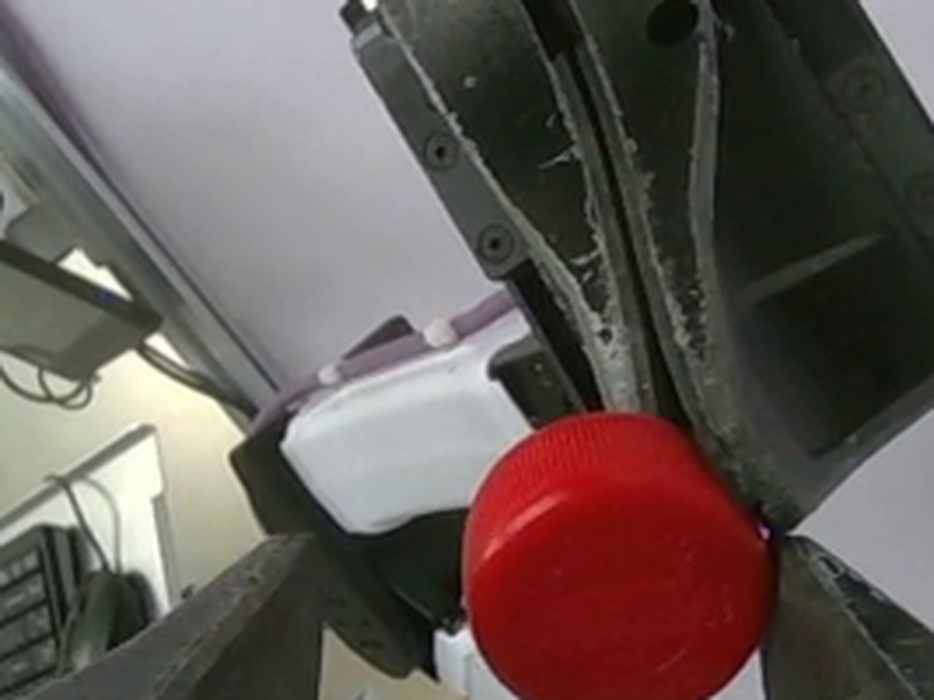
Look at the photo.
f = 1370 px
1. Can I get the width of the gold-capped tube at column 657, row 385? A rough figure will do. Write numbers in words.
not in view
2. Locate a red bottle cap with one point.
column 617, row 565
